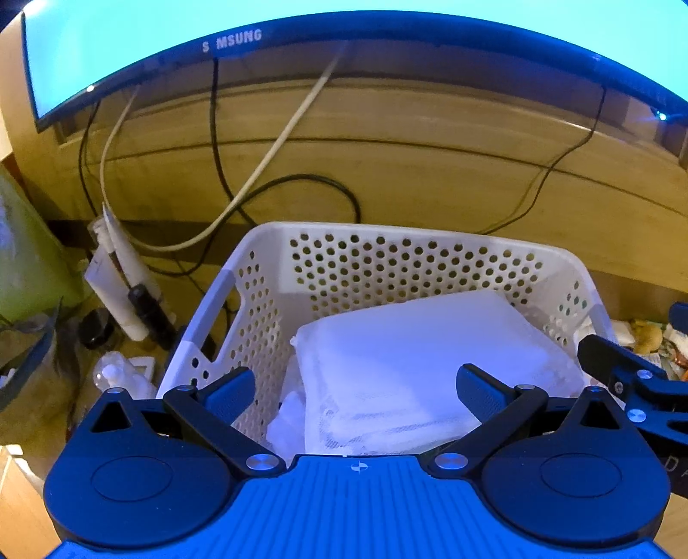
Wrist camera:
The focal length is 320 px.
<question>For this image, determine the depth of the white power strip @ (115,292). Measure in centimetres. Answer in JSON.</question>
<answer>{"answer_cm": 30.0}</answer>
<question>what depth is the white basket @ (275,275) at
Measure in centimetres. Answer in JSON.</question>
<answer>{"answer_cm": 30.2}</answer>
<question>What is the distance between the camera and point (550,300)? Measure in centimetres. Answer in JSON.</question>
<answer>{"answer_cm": 25.9}</answer>
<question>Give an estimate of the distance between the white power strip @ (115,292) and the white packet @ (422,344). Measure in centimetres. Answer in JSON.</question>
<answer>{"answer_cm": 33.9}</answer>
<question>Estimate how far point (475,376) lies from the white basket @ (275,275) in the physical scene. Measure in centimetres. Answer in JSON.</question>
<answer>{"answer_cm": 22.7}</answer>
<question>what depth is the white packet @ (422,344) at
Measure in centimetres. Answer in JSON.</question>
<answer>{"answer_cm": 21.0}</answer>
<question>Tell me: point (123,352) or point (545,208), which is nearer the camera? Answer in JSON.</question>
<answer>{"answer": "point (545,208)"}</answer>
